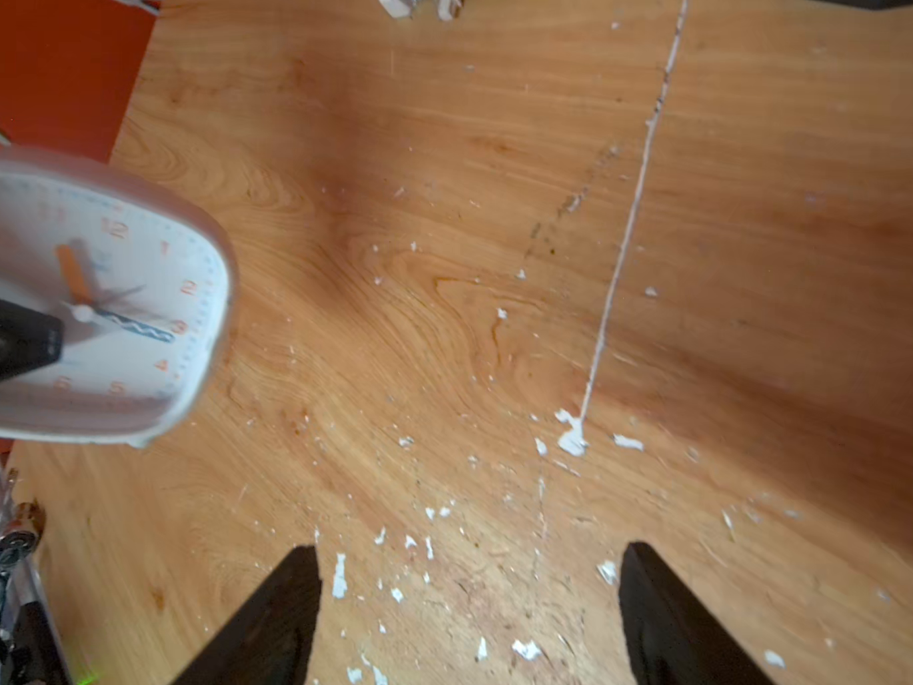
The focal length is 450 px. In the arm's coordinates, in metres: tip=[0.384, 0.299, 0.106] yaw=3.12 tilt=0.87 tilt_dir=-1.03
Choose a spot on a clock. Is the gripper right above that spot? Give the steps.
Clock: pixel (47, 230)
Spot straight below the gripper: (599, 511)
Offset right in the picture: about -0.166 m
Offset up in the picture: about 0.094 m
Picture right, in the arm's axes = (cos(yaw), sin(yaw)) = (cos(3.12), sin(3.12)) = (-1.000, 0.022)
Picture up, in the arm's axes = (-sin(yaw), cos(yaw)) = (-0.022, -1.000)
Move = offset right * picture right + offset up * picture up = -0.166 * (-1.000, 0.022) + 0.094 * (-0.022, -1.000) = (0.164, -0.098) m
New position = tip + move = (0.384, 0.299) + (0.164, -0.098) = (0.548, 0.201) m
Distance to move = sqrt(0.164^2 + (-0.098)^2) = 0.191 m
Lined up (within 0.02 m)? 0.191 >= 0.02, so no
